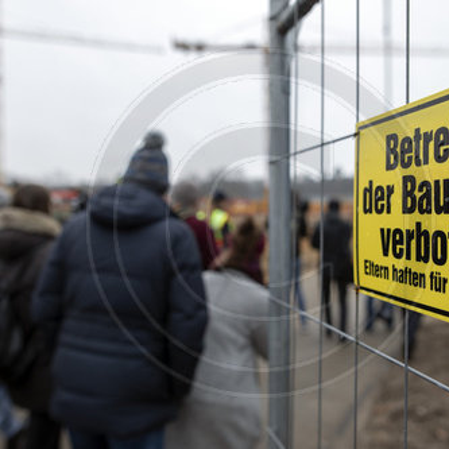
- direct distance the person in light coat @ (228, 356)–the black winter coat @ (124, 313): 42 centimeters
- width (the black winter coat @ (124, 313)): 59 centimeters
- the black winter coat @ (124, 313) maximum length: 86 centimeters
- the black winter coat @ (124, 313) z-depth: 156 centimeters
